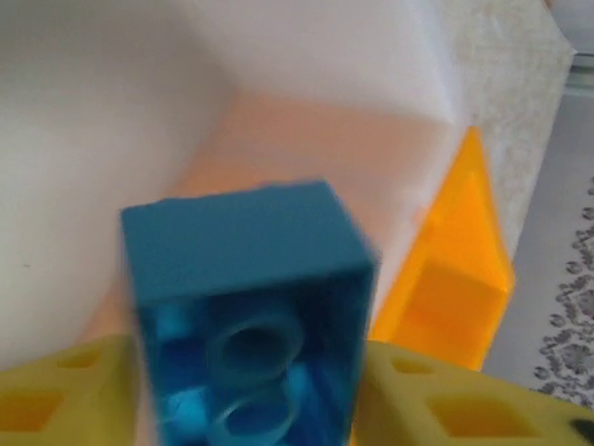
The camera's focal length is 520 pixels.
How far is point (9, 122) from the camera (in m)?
0.125
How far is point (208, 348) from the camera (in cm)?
7.3
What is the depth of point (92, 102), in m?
0.139
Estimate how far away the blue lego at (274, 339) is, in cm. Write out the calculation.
Real size ~ 3.1 cm
Opposite edges: (146, 356), (365, 328)
Size in pixels = sqrt((365 - 146)**2 + (356 - 328)**2) = 221 px
Distance from the camera = focal length * real size / size in pixels = 520 * 3.1 / 221 = 7.3 cm
